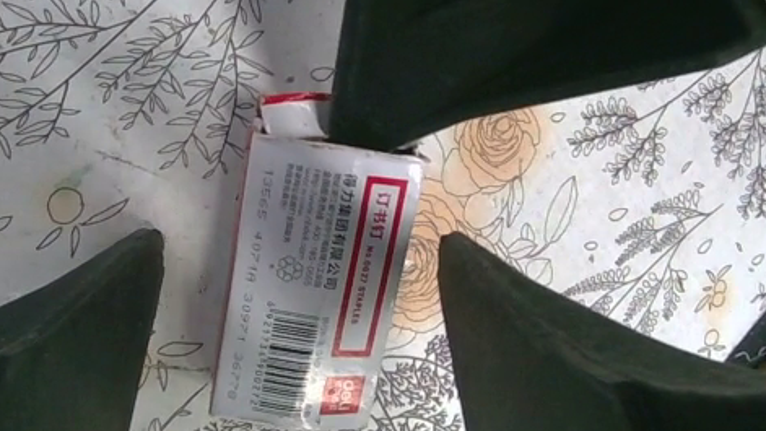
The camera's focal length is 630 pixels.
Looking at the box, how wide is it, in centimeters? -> 3.6
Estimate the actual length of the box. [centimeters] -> 6.4
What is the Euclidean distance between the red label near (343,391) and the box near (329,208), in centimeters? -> 4.2
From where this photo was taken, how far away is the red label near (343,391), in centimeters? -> 14.1
